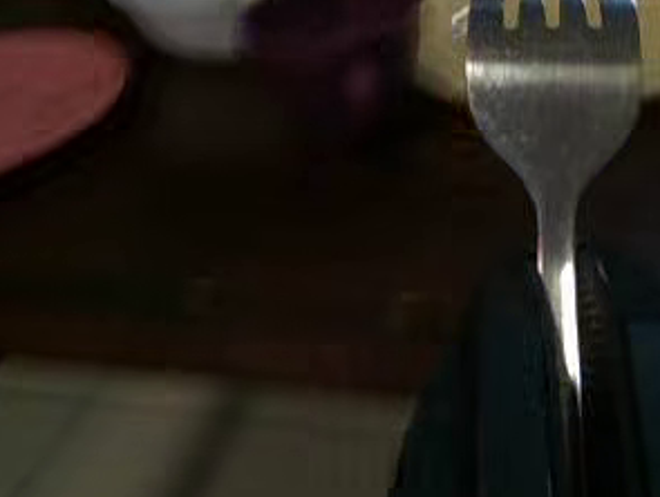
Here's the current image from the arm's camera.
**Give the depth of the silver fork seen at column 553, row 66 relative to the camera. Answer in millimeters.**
Somewhere near 123 millimeters.

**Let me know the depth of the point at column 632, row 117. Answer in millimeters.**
119 millimeters, roughly.

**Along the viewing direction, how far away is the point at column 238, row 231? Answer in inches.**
Maybe 16.6 inches.

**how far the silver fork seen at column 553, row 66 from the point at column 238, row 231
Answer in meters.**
About 0.307 meters, straight-line.

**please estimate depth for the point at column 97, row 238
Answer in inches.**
Estimated at 17.4 inches.

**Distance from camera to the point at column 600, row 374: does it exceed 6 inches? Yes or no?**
no

